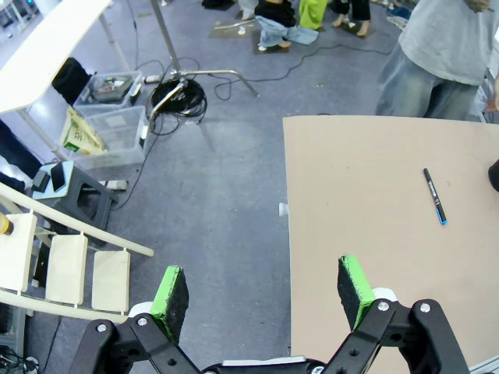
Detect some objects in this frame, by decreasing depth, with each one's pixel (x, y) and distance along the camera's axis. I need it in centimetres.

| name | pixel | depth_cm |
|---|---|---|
| clear plastic bin | [84, 104] | 193.5 |
| clear plastic bin | [124, 132] | 182.6 |
| black backpack | [72, 79] | 181.2 |
| metal tripod stand | [178, 72] | 177.3 |
| black smartphone | [57, 172] | 117.3 |
| gray step stool | [65, 199] | 114.3 |
| white table | [27, 75] | 92.6 |
| white table | [415, 200] | 51.4 |
| black marker pen | [439, 206] | 49.6 |

